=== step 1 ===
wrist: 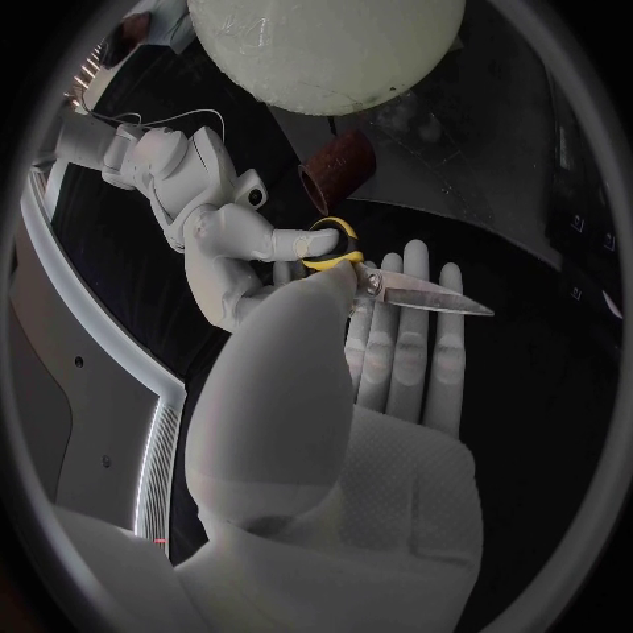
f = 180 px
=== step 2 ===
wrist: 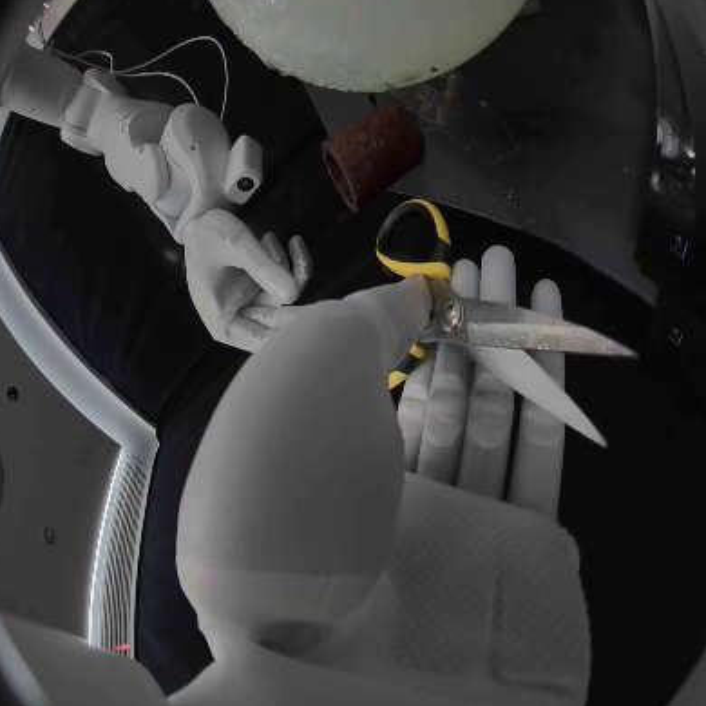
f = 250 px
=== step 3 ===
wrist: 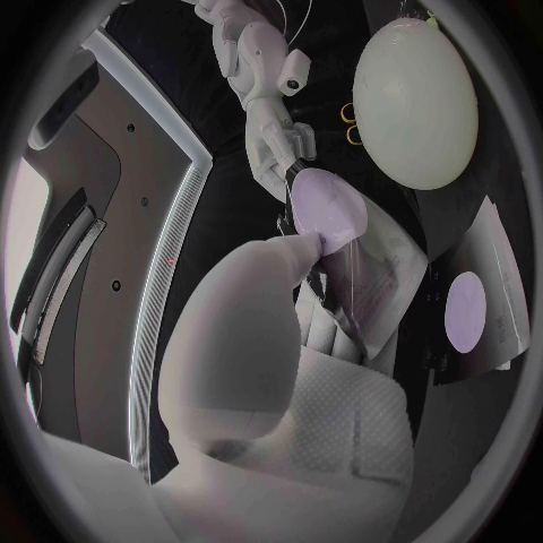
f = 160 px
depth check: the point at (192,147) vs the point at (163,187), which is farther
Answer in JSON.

{"value": "point at (192,147)"}

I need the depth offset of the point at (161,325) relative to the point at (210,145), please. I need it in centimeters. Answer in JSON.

{"value_cm": -32.7}

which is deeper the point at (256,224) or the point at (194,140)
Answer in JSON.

{"value": "point at (194,140)"}

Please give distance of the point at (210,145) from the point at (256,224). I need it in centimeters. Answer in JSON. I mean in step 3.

{"value_cm": 124.5}

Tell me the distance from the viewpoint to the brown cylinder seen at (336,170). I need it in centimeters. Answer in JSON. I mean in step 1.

{"value_cm": 23.1}

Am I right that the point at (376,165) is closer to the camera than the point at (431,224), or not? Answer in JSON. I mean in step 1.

{"value": false}

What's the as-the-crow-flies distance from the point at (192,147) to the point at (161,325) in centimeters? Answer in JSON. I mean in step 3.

{"value_cm": 144.8}

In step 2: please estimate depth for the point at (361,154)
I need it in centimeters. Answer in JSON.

{"value_cm": 24.1}

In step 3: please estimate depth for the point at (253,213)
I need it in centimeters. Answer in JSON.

{"value_cm": 92.3}

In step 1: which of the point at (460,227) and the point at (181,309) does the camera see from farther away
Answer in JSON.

{"value": "point at (181,309)"}

